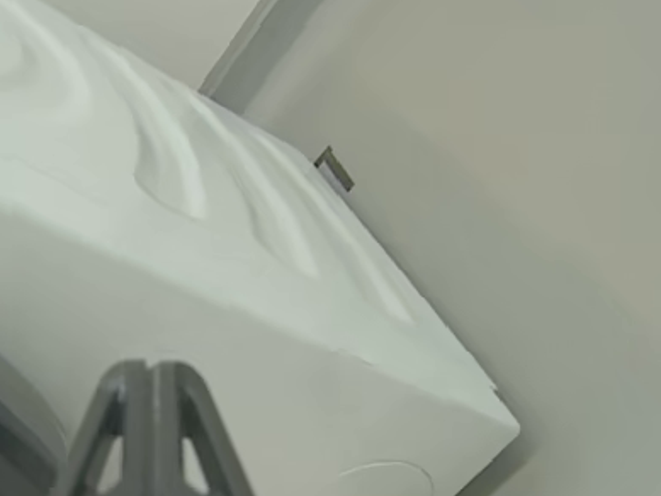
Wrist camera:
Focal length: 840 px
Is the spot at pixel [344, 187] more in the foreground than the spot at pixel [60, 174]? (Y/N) N.
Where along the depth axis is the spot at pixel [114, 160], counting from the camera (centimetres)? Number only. 47.0
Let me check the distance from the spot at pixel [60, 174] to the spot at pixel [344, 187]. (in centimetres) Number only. 51.2
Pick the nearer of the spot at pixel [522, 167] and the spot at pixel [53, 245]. spot at pixel [53, 245]
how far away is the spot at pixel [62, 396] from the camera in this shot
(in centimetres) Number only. 38.9
